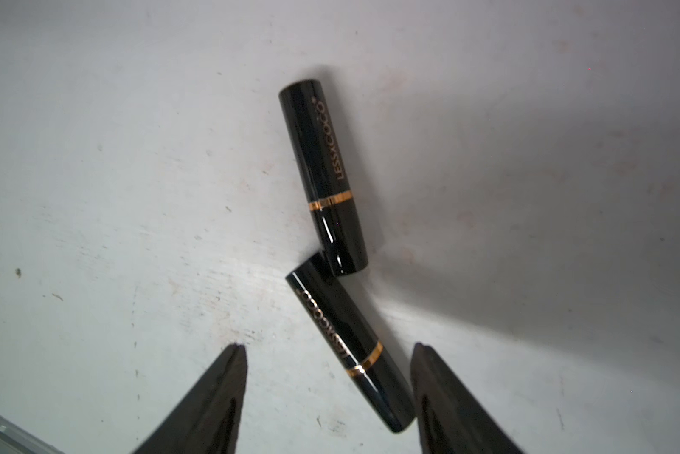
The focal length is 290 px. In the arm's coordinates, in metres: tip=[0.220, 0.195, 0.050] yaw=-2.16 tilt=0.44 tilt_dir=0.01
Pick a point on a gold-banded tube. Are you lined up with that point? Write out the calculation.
Gold-banded tube: pixel (359, 370)
Where the gripper would land: (344, 312)
Offset right in the image ≈ 0.006 m
Offset up in the image ≈ -0.022 m
Image right, in the arm's axes = (cos(yaw), sin(yaw)) = (cos(-2.16), sin(-2.16)) = (-0.556, -0.831)
Image up, in the arm's axes = (-sin(yaw), cos(yaw)) = (0.831, -0.556)
Move = offset right × image right + offset up × image up = 0.006 × (-0.556, -0.831) + (-0.022) × (0.831, -0.556) = (-0.022, 0.007) m
New position = tip + move = (0.220, 0.195) + (-0.022, 0.007) = (0.198, 0.202) m
Distance to move = √((-0.022)² + 0.007²) = 0.023 m
Lined up (within 0.02 m)? 0.023 ≥ 0.02, so no
